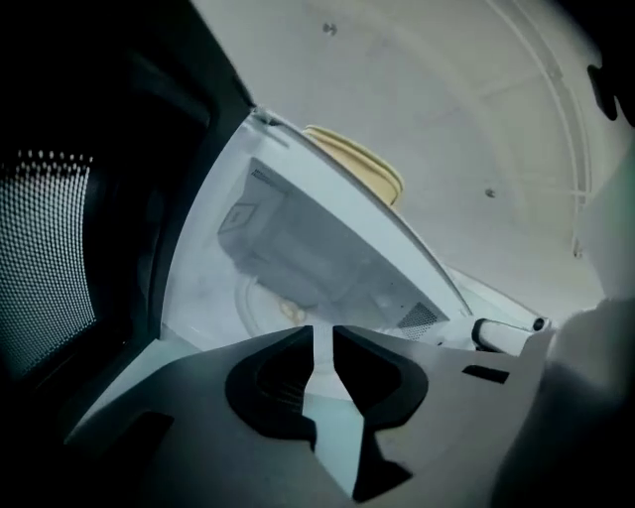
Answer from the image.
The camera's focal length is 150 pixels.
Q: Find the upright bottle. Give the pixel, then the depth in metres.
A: no upright bottle visible
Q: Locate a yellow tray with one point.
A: column 363, row 165
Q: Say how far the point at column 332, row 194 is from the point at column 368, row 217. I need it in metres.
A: 0.029
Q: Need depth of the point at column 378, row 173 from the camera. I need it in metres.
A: 0.146
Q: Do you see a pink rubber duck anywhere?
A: nope
